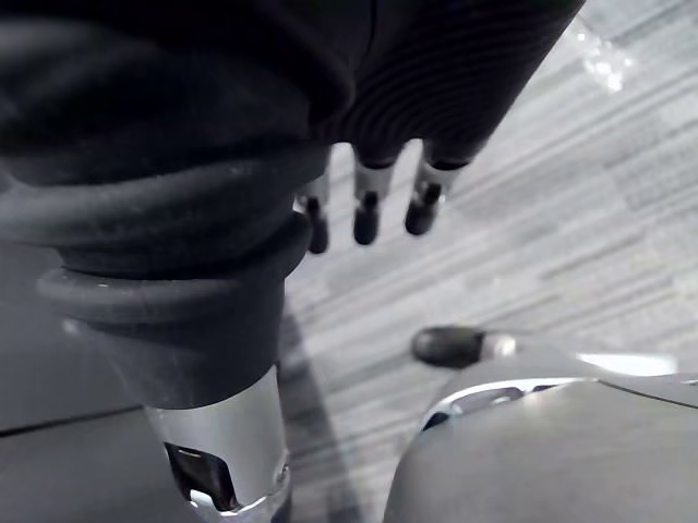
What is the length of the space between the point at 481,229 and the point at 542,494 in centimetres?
48.2

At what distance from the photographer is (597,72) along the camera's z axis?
0.489 metres

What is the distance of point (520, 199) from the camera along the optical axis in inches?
20.53

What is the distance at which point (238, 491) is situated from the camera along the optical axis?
0.086 metres

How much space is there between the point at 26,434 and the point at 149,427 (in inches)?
4.10

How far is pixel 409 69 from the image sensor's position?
0.233ft

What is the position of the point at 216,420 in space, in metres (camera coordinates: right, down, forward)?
(-0.027, 0.033, 0.074)

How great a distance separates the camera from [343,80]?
0.174ft

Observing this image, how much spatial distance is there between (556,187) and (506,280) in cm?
16.0

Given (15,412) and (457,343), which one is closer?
(15,412)

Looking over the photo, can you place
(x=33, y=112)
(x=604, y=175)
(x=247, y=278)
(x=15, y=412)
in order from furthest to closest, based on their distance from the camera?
(x=604, y=175)
(x=15, y=412)
(x=247, y=278)
(x=33, y=112)

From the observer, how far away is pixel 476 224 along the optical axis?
543 mm

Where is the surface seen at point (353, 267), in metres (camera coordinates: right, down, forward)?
(0.030, -0.013, 0.619)

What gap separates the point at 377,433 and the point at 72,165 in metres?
0.623

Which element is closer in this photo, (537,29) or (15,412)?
(537,29)

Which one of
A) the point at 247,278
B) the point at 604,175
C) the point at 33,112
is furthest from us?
the point at 604,175

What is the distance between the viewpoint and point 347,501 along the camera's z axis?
0.594 metres

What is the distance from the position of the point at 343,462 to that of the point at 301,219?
0.640m

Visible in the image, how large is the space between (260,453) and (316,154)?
7.5 cm

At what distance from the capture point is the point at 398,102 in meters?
0.081

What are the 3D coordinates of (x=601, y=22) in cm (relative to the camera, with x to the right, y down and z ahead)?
(40.2, -38.4, 48.7)

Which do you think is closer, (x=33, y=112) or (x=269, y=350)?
(x=33, y=112)

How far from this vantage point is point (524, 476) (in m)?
0.121
